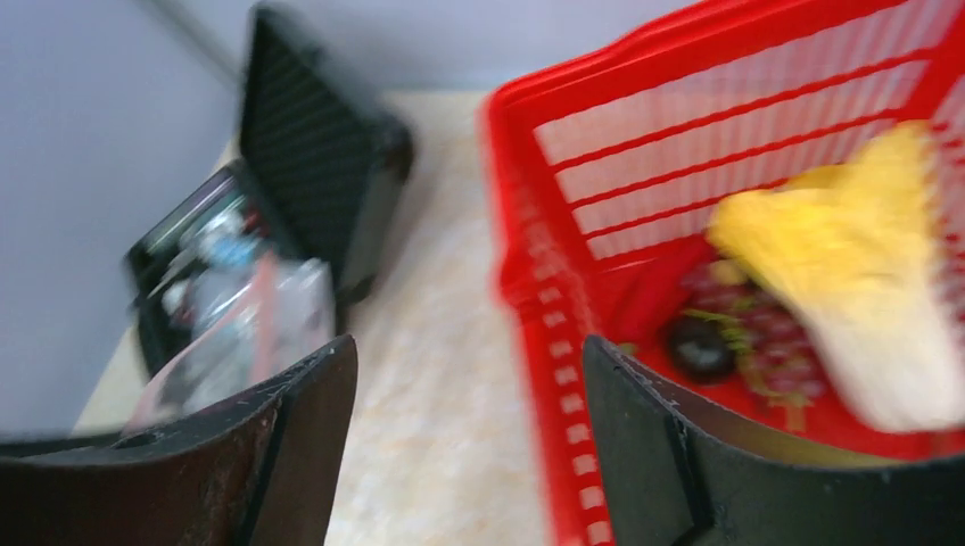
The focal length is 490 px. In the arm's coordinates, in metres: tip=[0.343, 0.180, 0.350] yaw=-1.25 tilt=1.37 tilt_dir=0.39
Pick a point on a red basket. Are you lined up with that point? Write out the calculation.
Red basket: pixel (739, 96)
Going straight down, the gripper lands at: (539, 413)
Offset right in the image: about 0.143 m
Offset up in the image: about 0.220 m
Image right, in the arm's axes = (cos(yaw), sin(yaw)) = (cos(-1.25), sin(-1.25)) = (0.315, -0.949)
Image up, in the arm's axes = (-sin(yaw), cos(yaw)) = (0.949, 0.315)
Move = offset right * image right + offset up * image up = 0.143 * (0.315, -0.949) + 0.220 * (0.949, 0.315) = (0.254, -0.066) m
Goal = tip + move = (0.343, 0.180) + (0.254, -0.066) = (0.597, 0.114) m
Length of the move = sqrt(0.254^2 + (-0.066)^2) = 0.262 m
Lined up (within 0.02 m)? 0.262 >= 0.02, so no
